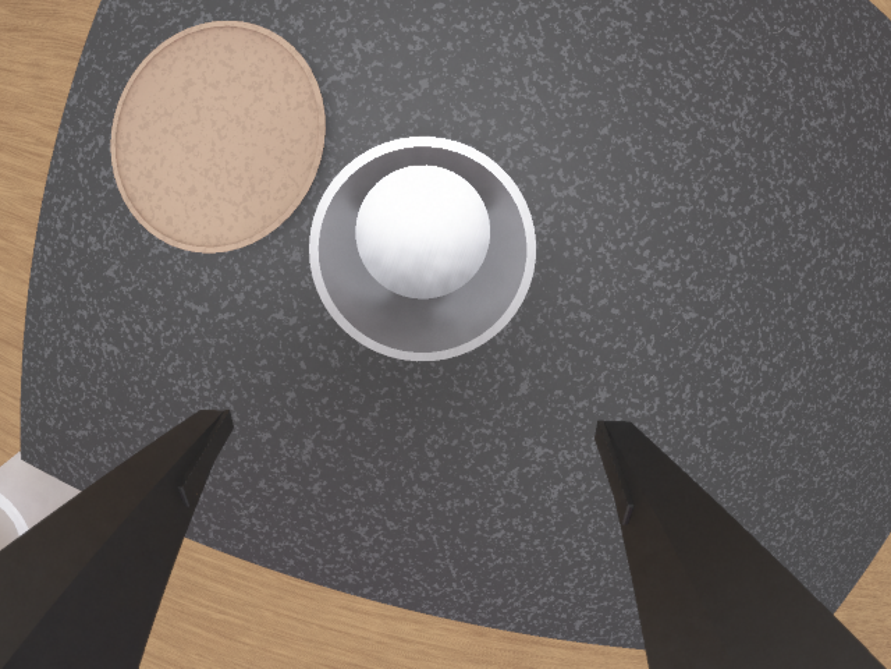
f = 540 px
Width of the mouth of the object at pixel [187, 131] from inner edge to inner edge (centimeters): 15.1 cm
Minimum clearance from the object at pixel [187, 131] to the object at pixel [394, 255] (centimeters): 2.9 cm
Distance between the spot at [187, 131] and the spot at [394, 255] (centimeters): 17.0 cm
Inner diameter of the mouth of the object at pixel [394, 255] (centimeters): 9.9 cm
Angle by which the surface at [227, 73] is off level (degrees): 0°
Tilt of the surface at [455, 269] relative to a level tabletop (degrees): 0°
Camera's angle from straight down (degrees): 16°
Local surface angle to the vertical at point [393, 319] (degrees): 3°
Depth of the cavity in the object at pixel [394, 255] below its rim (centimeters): 10.2 cm
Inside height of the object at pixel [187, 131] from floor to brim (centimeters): 0.9 cm
